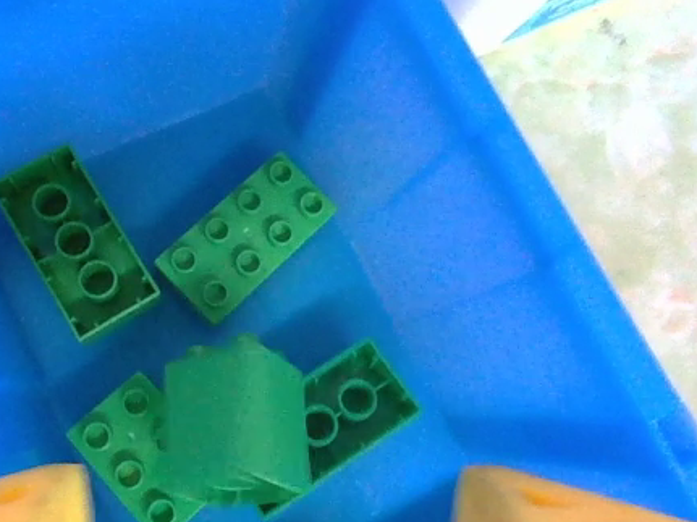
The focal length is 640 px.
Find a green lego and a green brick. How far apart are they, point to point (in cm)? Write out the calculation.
Green lego: at (71, 235), depth: about 21.9 cm
Green brick: at (118, 437), depth: about 20.7 cm
Gap in the image plane: about 6.9 cm
Depth gap = 21.9 - 20.7 = 1.2 cm
Straight-line distance = sqrt(gap in the image plane^2 + depth gap^2) = sqrt(6.9^2 + 1.2^2) = 7.0 cm
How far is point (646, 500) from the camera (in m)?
0.152
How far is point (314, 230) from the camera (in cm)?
23.5
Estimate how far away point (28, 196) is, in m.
0.220
